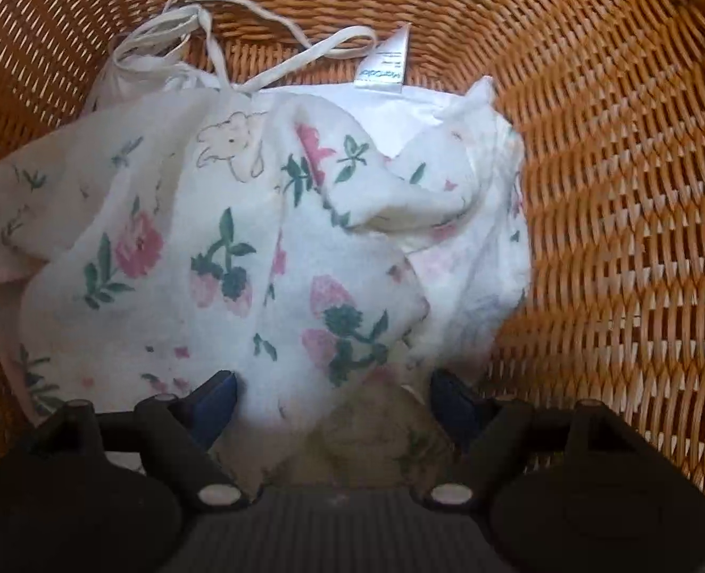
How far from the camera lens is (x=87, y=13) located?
131 mm

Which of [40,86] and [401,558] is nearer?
[401,558]

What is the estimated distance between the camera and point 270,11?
17.0 centimetres

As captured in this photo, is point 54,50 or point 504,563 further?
point 54,50

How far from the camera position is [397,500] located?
53 mm

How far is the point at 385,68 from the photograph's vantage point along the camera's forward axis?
0.601 ft

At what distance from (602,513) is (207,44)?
0.231 meters

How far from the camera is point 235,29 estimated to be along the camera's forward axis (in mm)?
178

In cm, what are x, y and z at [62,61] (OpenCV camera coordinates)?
(-14.1, -11.1, 13.1)

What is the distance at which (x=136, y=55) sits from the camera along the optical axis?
0.157 m

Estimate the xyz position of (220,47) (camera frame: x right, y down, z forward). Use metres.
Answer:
(-0.072, -0.132, 0.180)

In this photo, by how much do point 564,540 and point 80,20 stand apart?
253 mm

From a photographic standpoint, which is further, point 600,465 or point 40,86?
point 40,86

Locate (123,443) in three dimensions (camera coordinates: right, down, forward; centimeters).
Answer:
(-5.1, 3.5, 7.3)

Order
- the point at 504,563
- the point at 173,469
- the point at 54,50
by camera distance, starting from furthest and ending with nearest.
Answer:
the point at 54,50 > the point at 173,469 > the point at 504,563

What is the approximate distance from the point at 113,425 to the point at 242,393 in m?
0.058

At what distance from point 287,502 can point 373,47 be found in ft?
0.683

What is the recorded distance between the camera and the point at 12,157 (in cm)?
10.7

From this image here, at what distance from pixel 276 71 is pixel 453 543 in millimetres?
201

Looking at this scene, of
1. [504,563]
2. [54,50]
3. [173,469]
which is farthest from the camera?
[54,50]

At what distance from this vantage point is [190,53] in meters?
0.175

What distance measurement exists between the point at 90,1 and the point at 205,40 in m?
0.072

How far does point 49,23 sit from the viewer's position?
0.111 meters
